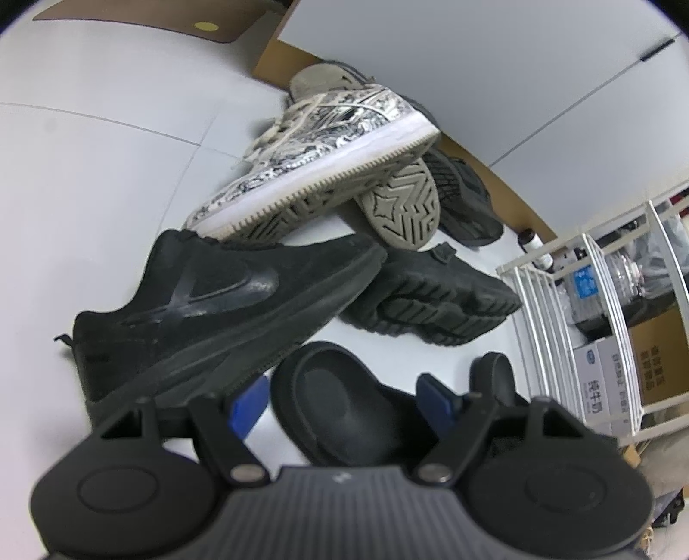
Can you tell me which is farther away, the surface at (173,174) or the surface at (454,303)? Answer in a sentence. Of the surface at (173,174) and the surface at (454,303), the more distant from the viewpoint is the surface at (454,303).
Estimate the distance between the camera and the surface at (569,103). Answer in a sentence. From the viewpoint of this photo, the surface at (569,103) is 38.6 centimetres away.
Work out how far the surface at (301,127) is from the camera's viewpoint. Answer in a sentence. Measured from the camera, the surface at (301,127) is 27.4 centimetres away.
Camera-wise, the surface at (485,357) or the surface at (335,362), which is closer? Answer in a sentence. Between the surface at (485,357) and the surface at (335,362), the one closer to the camera is the surface at (335,362).
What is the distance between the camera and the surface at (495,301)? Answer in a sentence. In camera coordinates, the surface at (495,301) has a depth of 37.7 centimetres.
